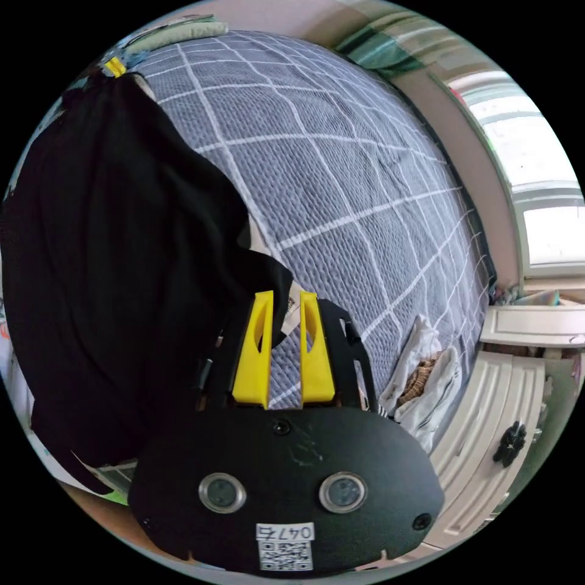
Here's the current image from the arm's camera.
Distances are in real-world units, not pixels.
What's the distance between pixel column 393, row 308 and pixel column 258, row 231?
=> roughly 29.3 cm
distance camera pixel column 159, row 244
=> roughly 16.1 cm
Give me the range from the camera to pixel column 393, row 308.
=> roughly 31.8 cm
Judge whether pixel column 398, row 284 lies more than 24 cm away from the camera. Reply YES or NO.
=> YES
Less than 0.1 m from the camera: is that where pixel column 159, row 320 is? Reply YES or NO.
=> NO
